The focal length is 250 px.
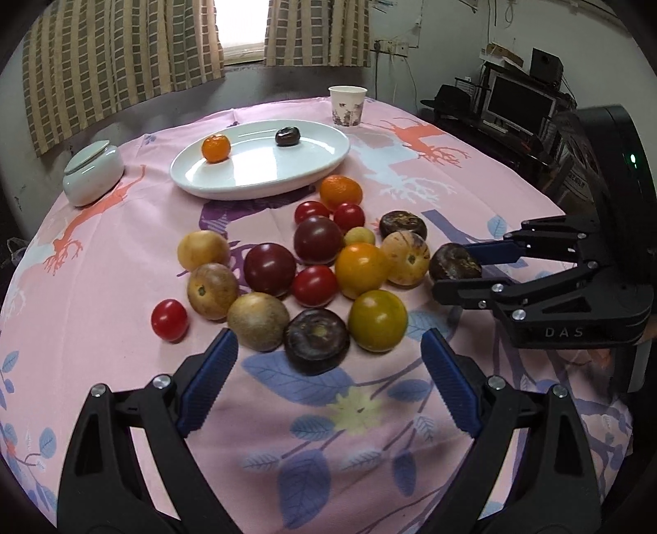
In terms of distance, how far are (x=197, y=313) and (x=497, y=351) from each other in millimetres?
233

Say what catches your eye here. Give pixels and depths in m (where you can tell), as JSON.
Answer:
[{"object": "lidded white jar", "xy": [93, 173]}, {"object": "small dark fruit", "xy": [288, 136], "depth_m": 0.362}, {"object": "paper cup", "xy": [347, 105], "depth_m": 0.397}, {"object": "mandarin", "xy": [217, 148], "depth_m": 0.319}, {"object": "white plate", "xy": [263, 181]}]

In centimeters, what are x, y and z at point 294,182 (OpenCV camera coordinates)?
(-3.5, -8.0, 25.1)

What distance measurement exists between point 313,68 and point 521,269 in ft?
3.68

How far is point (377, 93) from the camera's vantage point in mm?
1048

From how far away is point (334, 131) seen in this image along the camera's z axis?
35.9 centimetres

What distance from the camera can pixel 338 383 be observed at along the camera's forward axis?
14.3cm

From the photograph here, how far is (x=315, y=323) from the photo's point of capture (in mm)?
151

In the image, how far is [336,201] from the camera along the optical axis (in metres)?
0.24

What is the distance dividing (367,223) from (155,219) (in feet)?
0.81

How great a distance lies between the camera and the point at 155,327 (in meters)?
0.14

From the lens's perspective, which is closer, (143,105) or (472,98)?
(143,105)

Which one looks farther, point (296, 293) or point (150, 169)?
point (150, 169)

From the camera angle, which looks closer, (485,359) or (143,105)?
(485,359)

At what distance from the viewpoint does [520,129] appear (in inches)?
39.28

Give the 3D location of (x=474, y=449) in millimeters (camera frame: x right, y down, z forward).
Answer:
(37, 48, 42)

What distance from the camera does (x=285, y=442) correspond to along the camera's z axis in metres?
0.12

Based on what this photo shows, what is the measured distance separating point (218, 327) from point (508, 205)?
14.76 inches
